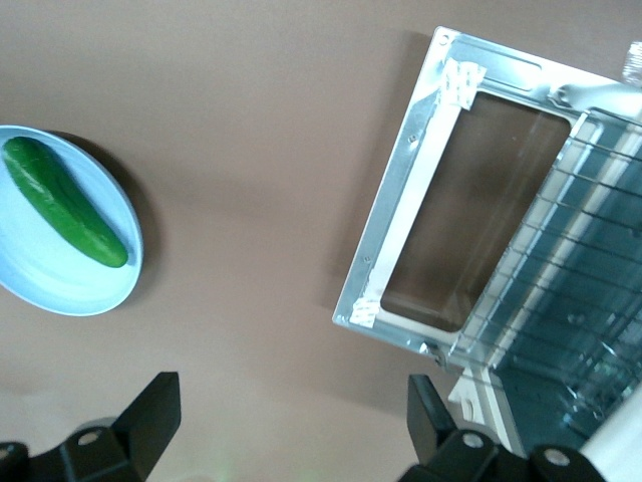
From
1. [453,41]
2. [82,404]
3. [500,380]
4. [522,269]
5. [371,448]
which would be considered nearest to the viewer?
[453,41]

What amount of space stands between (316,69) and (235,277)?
241 mm

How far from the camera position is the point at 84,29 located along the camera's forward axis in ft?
1.171

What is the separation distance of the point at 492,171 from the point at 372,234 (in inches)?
4.99

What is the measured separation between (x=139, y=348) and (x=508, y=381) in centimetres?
45.1

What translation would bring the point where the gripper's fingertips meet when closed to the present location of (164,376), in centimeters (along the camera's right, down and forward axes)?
(-4.3, -0.9, -2.8)

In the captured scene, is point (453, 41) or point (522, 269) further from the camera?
point (522, 269)

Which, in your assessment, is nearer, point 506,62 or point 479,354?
point 506,62

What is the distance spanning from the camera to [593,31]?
0.310m

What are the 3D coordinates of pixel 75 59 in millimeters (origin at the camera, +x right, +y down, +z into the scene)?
(-241, -175, 369)

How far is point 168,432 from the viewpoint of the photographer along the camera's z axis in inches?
4.97

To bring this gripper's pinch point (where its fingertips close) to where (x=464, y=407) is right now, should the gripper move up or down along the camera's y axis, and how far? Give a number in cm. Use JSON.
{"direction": "down", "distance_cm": 11.8}

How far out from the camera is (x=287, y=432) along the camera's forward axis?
544 mm

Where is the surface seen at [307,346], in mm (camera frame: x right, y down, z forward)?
(-22, 130, 476)

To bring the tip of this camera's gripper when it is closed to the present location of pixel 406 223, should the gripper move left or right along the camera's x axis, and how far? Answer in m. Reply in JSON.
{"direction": "right", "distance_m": 0.086}

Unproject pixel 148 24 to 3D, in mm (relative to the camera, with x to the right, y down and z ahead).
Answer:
(-161, -197, 348)

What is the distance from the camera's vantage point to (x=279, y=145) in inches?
14.87

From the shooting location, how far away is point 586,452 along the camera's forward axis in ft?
0.733

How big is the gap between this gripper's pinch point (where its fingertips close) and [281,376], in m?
0.370

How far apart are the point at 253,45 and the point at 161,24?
0.286ft

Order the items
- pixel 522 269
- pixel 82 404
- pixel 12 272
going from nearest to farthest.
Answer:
pixel 522 269, pixel 12 272, pixel 82 404

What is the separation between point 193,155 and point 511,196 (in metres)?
0.317

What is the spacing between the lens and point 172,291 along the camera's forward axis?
1.537 ft

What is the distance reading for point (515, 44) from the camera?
32.1 centimetres

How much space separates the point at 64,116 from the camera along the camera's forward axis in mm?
394

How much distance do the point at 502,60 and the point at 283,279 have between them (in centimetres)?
29.7

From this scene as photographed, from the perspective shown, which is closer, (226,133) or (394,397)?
(226,133)
